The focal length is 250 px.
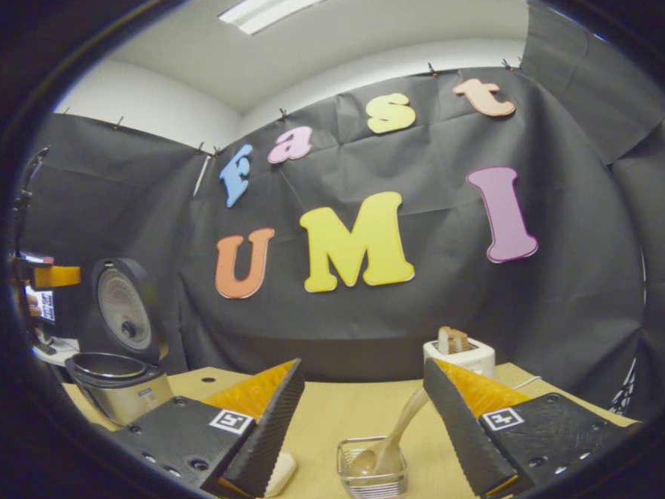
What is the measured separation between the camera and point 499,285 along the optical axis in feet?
1.805

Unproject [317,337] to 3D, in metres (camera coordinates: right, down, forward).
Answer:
(-0.051, 0.313, 0.735)

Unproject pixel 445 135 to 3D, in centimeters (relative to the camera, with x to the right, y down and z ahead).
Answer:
(36.8, -45.4, 70.3)

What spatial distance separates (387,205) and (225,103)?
8.222 feet

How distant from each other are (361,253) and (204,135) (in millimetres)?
2058

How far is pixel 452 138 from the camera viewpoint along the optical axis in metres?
0.687

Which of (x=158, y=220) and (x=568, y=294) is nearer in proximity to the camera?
(x=568, y=294)

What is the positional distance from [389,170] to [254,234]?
590 millimetres

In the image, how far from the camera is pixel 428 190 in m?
0.692

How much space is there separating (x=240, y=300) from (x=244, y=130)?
1923 mm

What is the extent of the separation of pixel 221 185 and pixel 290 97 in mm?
1310

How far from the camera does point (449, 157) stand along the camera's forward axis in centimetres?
68.1

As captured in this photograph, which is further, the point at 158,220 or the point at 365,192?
the point at 158,220

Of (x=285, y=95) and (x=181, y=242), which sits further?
(x=285, y=95)

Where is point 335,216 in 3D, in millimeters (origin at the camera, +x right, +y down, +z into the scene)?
(11, -128, 821)

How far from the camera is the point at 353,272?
74.1cm

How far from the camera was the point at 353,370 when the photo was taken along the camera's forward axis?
0.673 meters

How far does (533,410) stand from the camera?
0.159ft

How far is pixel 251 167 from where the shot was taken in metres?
1.140

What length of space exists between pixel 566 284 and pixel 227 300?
4.014ft

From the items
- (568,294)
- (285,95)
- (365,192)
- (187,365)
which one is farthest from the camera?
(285,95)

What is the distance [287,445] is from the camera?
31.9cm

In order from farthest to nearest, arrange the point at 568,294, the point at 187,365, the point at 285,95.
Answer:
1. the point at 285,95
2. the point at 187,365
3. the point at 568,294
